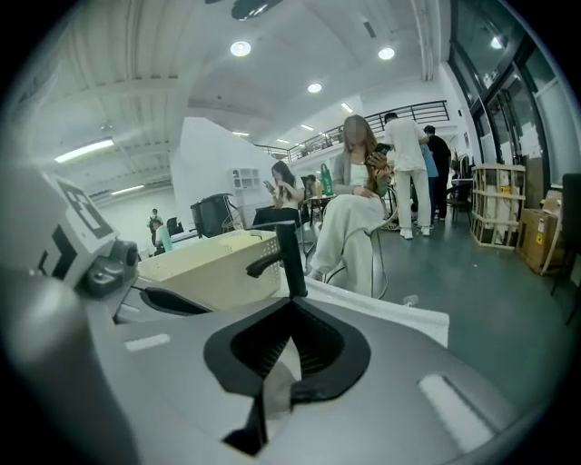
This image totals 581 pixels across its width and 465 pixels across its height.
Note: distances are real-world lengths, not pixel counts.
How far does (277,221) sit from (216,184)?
286.1 cm

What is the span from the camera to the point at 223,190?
134.82 inches

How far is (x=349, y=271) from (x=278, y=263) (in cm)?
42.2

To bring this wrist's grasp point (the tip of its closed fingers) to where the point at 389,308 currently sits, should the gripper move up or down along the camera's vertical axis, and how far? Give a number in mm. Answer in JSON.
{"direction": "down", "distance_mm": 92}

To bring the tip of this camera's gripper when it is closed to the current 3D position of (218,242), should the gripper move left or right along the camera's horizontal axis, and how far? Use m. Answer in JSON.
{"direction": "left", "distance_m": 0.249}

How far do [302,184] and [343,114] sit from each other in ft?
18.400

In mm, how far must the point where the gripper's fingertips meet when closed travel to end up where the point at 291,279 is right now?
185

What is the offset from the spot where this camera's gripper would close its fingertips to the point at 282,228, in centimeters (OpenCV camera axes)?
(-1.2, -5.8, 15.7)

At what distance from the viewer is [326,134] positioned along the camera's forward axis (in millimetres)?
5269

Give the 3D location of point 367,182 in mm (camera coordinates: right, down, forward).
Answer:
(506, -334, 838)

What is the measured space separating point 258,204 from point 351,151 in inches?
140.73

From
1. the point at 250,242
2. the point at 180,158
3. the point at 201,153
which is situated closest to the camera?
the point at 250,242

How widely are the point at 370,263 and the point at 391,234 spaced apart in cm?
157.7

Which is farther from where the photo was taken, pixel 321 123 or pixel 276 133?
pixel 276 133

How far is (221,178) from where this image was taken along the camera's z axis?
3.371m

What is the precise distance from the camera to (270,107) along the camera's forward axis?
182.63 inches

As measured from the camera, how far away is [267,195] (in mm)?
4533

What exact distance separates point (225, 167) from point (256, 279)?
4.090m

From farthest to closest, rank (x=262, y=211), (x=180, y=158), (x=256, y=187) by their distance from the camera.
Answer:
(x=256, y=187), (x=180, y=158), (x=262, y=211)

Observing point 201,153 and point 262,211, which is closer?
point 262,211

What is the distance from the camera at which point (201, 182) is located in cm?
294.3

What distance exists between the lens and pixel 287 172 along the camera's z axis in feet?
4.775

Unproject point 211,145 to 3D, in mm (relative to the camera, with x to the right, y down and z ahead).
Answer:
(-2223, -2324, 3056)

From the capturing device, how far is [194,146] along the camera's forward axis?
270.7 cm

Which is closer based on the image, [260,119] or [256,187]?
[256,187]

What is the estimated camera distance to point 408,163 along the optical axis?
1291 mm

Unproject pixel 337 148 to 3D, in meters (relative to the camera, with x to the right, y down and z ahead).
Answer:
(1.816, -3.380, 4.975)
